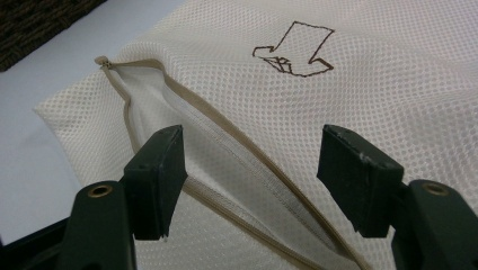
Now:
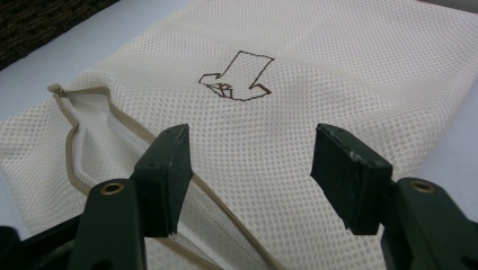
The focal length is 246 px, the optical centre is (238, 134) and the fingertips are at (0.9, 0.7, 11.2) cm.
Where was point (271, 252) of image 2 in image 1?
[345, 238]
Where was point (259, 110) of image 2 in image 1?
[321, 87]
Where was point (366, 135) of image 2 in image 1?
[444, 118]
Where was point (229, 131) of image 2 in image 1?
[289, 108]
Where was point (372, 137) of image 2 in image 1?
[451, 120]
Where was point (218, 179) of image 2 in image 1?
[282, 159]
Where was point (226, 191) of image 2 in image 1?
[292, 172]
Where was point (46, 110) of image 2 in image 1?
[96, 83]
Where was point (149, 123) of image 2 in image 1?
[210, 98]
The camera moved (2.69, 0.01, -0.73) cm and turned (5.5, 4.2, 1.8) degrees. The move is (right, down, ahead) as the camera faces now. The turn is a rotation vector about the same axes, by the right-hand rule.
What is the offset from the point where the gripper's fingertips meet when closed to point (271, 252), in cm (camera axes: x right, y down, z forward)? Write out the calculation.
In image 1: (345, 238)
Lens distortion: small
Without the rotation = (345, 238) rotated by (-5.5, -4.2, -1.8) degrees = (332, 260)
Parallax in x = 332 - 271 = 61 px
Pixels from centre = 332 - 238 = 94 px
Depth = (focal length * move right - pixels from centre * move ahead) / parallax = (246 * 2.69 - 94 * (-0.73)) / 61 = (661.74 - (-68.62)) / 61 = 730.36 / 61 = 12.0 cm
Right of the camera = (x - centre x) * depth / focal length = (271 - 238) * 12.0 / 246 = 1.6 cm
Down from the camera = (y - centre y) * depth / focal length = (252 - 134) * 12.0 / 246 = 5.8 cm
Offset = (right, down, depth) - fingertips = (1.6, 5.8, 12.0) - (0.9, 0.7, 11.2) = (0.7, 5.1, 0.8) cm
If I closed now, would that point be between the fingertips? no
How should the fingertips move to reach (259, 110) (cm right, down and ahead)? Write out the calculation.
In image 1: (321, 87)
Lens distortion: small
Without the rotation = (321, 87) rotated by (-5.5, -4.2, -1.8) degrees = (299, 110)
Parallax in x = 299 - 259 = 40 px
Pixels from centre = 299 - 238 = 61 px
Depth = (focal length * move right - pixels from centre * move ahead) / parallax = (246 * 2.69 - 61 * (-0.73)) / 40 = (661.74 - (-44.53)) / 40 = 706.27 / 40 = 17.7 cm
Right of the camera = (x - centre x) * depth / focal length = (259 - 238) * 17.7 / 246 = 1.5 cm
Down from the camera = (y - centre y) * depth / focal length = (110 - 134) * 17.7 / 246 = -1.7 cm
Offset = (right, down, depth) - fingertips = (1.5, -1.7, 17.7) - (0.9, 0.7, 11.2) = (0.6, -2.4, 6.5) cm
If I closed now, would that point be between the fingertips? no
